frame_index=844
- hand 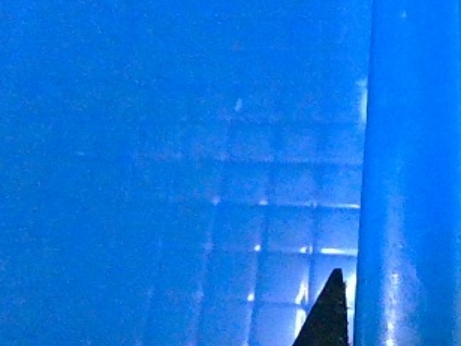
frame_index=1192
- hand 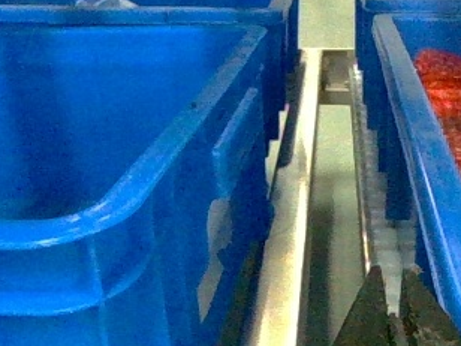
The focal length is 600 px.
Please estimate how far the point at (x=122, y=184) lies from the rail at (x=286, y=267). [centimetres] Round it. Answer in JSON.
{"answer_cm": 26}
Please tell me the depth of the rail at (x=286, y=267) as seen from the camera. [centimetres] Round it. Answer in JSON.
{"answer_cm": 46}
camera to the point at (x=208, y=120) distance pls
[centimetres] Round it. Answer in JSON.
{"answer_cm": 30}
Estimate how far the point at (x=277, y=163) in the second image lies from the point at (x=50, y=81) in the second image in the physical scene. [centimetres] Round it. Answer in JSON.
{"answer_cm": 23}
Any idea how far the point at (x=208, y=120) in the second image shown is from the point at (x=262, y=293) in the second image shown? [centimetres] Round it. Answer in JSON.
{"answer_cm": 17}
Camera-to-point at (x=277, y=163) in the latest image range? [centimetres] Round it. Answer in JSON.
{"answer_cm": 63}
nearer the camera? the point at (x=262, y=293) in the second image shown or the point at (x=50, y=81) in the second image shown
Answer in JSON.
{"answer": "point at (x=262, y=293) in the second image shown"}
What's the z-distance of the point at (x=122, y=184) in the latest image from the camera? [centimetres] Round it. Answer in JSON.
{"answer_cm": 22}
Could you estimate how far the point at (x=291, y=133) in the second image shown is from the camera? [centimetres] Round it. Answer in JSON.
{"answer_cm": 70}
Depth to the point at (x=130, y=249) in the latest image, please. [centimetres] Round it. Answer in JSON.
{"answer_cm": 21}
